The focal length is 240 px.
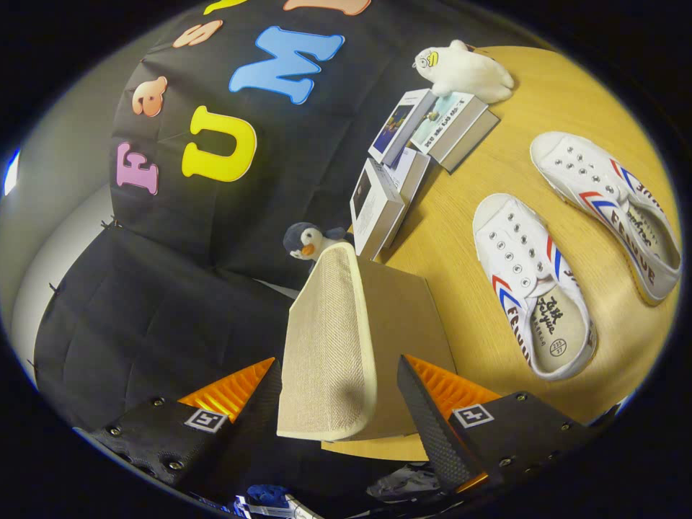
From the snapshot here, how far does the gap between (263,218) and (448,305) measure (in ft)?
2.825

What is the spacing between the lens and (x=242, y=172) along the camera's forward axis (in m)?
0.808

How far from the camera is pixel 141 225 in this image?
919 mm

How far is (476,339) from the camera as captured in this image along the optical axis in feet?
0.803

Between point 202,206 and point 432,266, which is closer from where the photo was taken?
point 432,266

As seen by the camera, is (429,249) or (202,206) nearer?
(429,249)

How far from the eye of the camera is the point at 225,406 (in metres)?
0.074

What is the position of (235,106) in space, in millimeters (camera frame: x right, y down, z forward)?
(-389, -642, 607)

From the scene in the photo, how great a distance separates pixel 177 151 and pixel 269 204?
1.691ft

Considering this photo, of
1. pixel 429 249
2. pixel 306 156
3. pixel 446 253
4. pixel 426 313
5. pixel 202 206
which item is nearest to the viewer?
pixel 426 313

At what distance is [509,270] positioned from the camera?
0.626ft

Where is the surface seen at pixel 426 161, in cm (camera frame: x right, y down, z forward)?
(15.9, -22.1, 41.1)

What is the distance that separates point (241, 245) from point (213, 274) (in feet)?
0.724

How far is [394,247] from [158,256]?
1.129 m

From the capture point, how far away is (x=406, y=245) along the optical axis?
0.481m

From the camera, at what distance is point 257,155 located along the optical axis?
0.765 meters

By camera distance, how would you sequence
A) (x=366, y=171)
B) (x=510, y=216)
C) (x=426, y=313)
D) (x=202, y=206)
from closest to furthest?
(x=510, y=216) → (x=426, y=313) → (x=366, y=171) → (x=202, y=206)

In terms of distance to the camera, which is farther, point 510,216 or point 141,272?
point 141,272

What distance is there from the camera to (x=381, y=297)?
0.258m

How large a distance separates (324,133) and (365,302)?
2.460 ft

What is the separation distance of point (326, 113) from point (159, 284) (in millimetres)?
1075

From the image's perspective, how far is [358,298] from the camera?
233 millimetres

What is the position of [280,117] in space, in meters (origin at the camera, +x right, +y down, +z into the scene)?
(-0.223, -0.579, 0.667)
